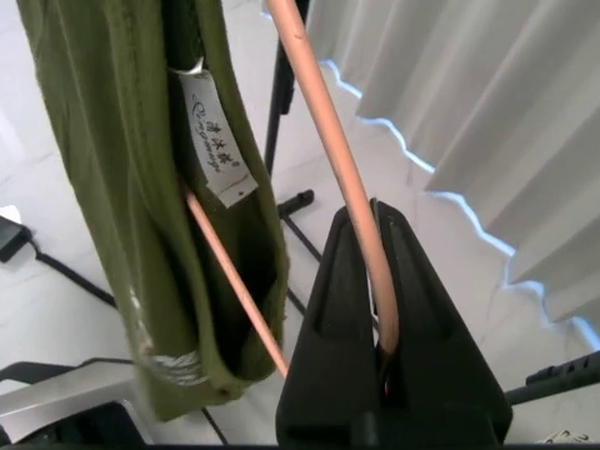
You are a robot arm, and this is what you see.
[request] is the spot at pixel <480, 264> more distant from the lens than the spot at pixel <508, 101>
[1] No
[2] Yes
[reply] 2
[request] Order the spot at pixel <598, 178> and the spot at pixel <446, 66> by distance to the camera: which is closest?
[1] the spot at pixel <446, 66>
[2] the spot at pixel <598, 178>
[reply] 2
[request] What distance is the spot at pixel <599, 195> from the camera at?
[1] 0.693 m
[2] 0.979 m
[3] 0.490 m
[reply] 2
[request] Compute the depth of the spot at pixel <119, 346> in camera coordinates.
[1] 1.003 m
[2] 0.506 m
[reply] 1
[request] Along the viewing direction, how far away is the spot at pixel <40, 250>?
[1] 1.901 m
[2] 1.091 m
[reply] 2
